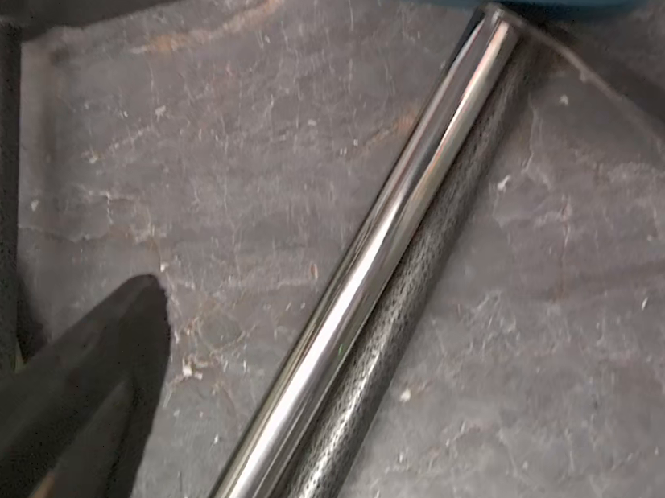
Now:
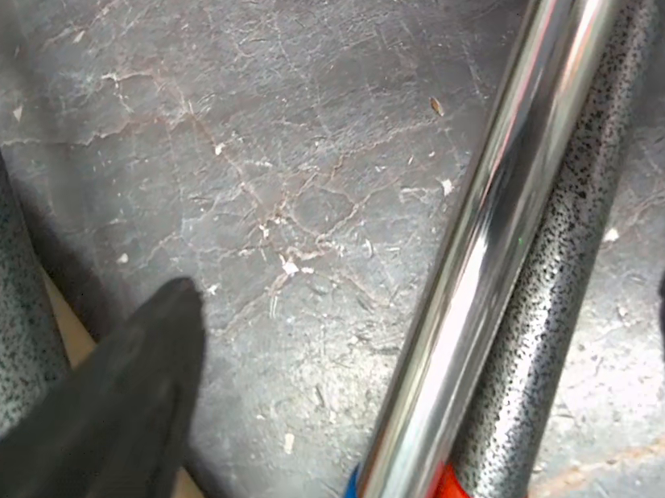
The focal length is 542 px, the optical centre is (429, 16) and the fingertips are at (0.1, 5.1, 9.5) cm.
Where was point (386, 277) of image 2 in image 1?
[250, 393]
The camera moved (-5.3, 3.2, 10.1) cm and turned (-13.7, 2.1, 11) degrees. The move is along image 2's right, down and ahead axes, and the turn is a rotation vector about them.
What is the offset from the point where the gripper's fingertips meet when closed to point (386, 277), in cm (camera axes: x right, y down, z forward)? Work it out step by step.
In image 1: (250, 393)
Lens distortion: small, but non-square pixels can throw off triangulation
Depth by eye ≈ 18.6 cm
Right of the camera ≈ -1.5 cm
Down from the camera ≈ 8.4 cm
Offset = (right, down, depth) − fingertips = (-1.5, 8.4, 18.6) − (0.1, 5.1, 9.5) = (-1.6, 3.3, 9.1) cm
Between the fingers? no
